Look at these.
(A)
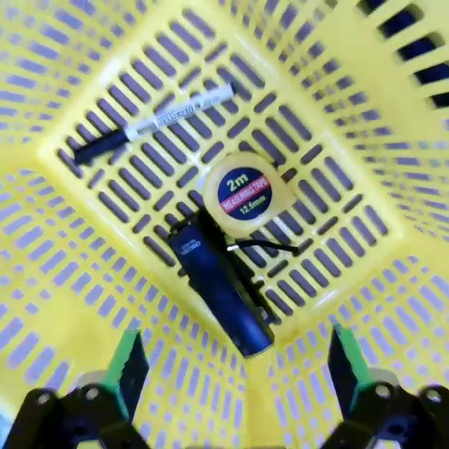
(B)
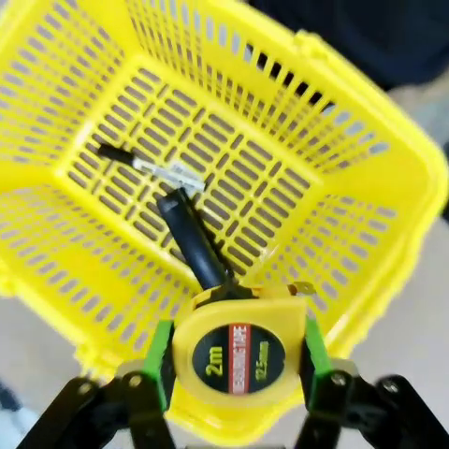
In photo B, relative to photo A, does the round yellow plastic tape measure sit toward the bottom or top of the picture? bottom
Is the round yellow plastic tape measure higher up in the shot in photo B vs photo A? no
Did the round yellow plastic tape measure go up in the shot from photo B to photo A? yes
